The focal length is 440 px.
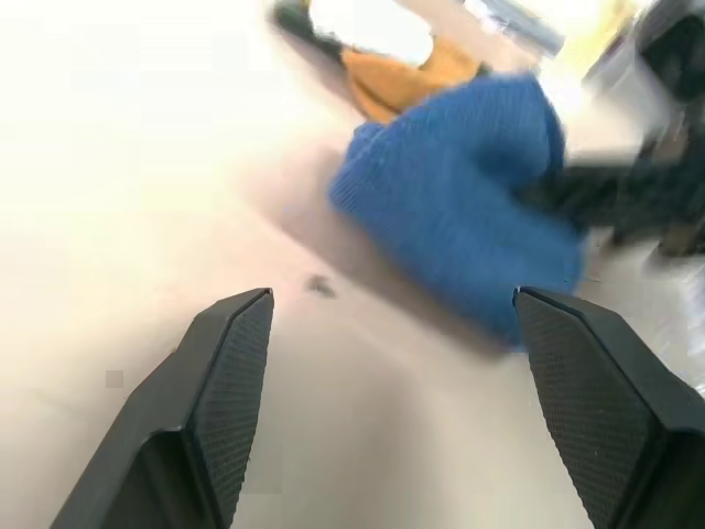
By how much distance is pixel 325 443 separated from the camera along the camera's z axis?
94 millimetres

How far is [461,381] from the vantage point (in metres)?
0.123

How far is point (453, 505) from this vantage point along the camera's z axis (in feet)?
0.318

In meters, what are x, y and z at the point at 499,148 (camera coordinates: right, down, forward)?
(0.049, -0.040, 0.145)

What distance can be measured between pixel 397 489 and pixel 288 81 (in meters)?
0.186

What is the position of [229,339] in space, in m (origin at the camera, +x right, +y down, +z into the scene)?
(-0.022, 0.013, 0.074)

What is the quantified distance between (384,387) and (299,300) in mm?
33

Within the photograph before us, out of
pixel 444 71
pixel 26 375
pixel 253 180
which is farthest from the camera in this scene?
pixel 444 71

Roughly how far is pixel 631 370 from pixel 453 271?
0.255ft

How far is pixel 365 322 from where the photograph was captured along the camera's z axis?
12.4cm

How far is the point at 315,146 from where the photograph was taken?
0.177 m

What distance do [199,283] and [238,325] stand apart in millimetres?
36

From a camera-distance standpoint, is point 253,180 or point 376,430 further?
point 253,180

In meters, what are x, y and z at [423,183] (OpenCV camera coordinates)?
(0.021, -0.026, 0.134)

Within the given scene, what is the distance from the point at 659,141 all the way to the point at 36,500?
227mm

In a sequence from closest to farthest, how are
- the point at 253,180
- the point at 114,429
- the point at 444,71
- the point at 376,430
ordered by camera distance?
the point at 114,429 → the point at 376,430 → the point at 253,180 → the point at 444,71

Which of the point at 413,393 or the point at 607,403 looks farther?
the point at 413,393

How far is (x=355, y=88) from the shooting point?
0.711 ft

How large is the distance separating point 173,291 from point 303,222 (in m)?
0.050

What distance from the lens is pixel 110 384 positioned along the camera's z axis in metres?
0.085

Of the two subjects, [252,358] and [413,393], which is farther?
[413,393]

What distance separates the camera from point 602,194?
16.5 centimetres

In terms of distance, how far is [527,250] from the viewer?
0.498 ft
